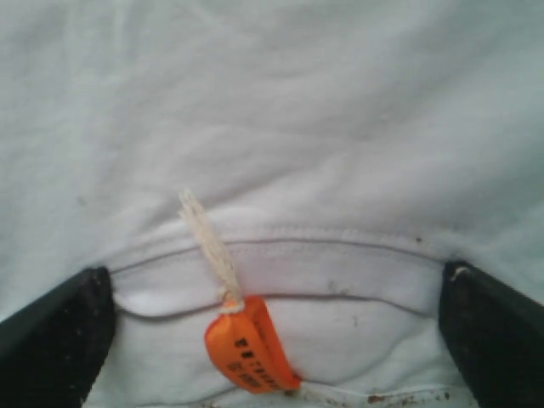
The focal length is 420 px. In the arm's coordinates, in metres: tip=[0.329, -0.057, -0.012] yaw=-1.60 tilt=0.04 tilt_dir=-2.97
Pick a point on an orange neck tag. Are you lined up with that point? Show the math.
Orange neck tag: at (251, 344)
Spot straight below the gripper: (276, 296)
Gap right in the picture ≈ -0.006 m
Gap up in the picture ≈ 0.002 m
Picture right, in the arm's axes = (cos(yaw), sin(yaw)) = (cos(-1.60), sin(-1.60)) = (-0.029, -1.000)
Picture up, in the arm's axes = (-sin(yaw), cos(yaw)) = (1.000, -0.029)
Move = gap right * picture right + gap up * picture up = -0.006 * (-0.029, -1.000) + 0.002 * (1.000, -0.029) = (0.002, 0.006) m
New position = tip + move = (0.329, -0.057) + (0.002, 0.006) = (0.331, -0.051) m
Length of the move = sqrt(0.002^2 + 0.006^2) = 0.006 m
Lined up (within 0.02 m)? 0.006 < 0.02, so yes
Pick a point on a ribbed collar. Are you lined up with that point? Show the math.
Ribbed collar: at (297, 264)
Spot straight below the gripper: (276, 296)
Gap right in the picture ≈ 0.007 m
Gap up in the picture ≈ 0.008 m
Picture right, in the arm's axes = (cos(yaw), sin(yaw)) = (cos(-1.60), sin(-1.60)) = (-0.029, -1.000)
Picture up, in the arm's axes = (-sin(yaw), cos(yaw)) = (1.000, -0.029)
Move = gap right * picture right + gap up * picture up = 0.007 * (-0.029, -1.000) + 0.008 * (1.000, -0.029) = (0.008, -0.007) m
New position = tip + move = (0.329, -0.057) + (0.008, -0.007) = (0.337, -0.064) m
Length of the move = sqrt(0.008^2 + (-0.007)^2) = 0.011 m
Lined up (within 0.02 m)? 0.011 < 0.02, so yes
